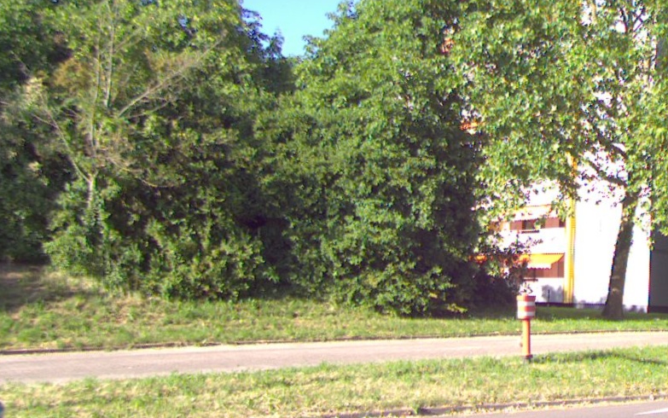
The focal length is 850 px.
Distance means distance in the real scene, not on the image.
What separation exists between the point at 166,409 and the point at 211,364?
12.7 feet

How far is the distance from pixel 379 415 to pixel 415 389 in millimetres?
1129

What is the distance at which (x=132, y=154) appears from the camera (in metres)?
20.4

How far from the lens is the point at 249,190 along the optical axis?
2233 cm

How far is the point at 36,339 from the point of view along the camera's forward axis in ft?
54.3

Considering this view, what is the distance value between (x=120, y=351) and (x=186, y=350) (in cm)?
115

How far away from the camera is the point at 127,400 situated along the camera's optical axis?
10815 millimetres

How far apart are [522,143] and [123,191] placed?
958 cm

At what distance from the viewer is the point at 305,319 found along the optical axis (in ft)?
65.7

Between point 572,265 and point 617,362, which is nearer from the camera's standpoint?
point 617,362

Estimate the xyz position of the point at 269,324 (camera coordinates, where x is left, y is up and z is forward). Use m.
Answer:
(1.41, -2.49, 19.24)

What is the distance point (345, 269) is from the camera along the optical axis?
21.7 m

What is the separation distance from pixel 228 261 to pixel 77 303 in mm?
3754

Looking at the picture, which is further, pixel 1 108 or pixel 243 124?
pixel 243 124

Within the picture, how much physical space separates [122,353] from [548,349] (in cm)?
804

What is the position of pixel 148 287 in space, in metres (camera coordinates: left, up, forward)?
(4.06, -1.73, 19.83)

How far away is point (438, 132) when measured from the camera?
23359 mm

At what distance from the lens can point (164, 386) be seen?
11.8 metres

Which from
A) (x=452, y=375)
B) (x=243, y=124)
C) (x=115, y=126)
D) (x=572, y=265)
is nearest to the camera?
(x=452, y=375)

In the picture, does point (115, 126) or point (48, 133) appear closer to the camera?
point (115, 126)

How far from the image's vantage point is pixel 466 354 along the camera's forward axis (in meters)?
15.0

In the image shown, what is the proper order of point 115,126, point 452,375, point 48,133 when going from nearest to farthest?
1. point 452,375
2. point 115,126
3. point 48,133

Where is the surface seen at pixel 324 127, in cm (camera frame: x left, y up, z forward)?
(19, 208, 2364)
